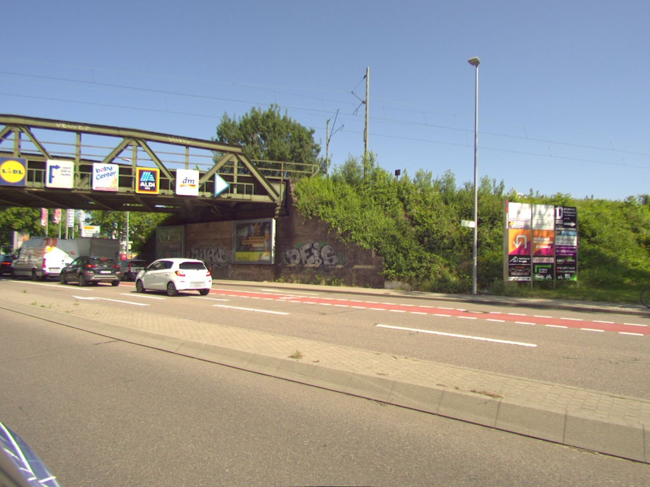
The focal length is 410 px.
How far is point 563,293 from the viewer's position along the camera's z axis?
1662 centimetres

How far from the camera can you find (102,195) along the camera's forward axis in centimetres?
2358

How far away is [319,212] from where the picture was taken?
2310 cm

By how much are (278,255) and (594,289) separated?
55.1 feet

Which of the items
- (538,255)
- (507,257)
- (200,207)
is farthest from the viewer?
(200,207)

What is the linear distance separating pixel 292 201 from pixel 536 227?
44.7ft

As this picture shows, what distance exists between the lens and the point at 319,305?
44.2 feet

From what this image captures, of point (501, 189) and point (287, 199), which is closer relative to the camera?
point (287, 199)

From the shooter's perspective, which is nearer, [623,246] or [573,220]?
[573,220]

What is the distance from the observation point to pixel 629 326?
30.6 ft

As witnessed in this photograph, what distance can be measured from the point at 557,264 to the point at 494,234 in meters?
6.52

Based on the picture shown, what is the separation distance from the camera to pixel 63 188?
2276 cm

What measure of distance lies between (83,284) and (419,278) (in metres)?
16.9

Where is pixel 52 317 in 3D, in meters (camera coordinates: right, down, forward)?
(-5.96, 1.57, 9.05)

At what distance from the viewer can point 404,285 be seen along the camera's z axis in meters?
19.8

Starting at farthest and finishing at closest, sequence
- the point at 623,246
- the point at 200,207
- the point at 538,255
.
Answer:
the point at 200,207 > the point at 623,246 > the point at 538,255

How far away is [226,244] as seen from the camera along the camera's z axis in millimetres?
28715

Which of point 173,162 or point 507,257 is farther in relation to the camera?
point 173,162

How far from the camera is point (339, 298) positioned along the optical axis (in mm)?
16735

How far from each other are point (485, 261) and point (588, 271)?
5493 millimetres

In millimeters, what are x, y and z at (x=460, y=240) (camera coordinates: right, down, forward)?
(7694, -200, 22708)

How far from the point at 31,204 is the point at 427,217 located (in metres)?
28.6

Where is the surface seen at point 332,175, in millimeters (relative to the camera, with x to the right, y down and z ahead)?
(518, -4361, 26523)
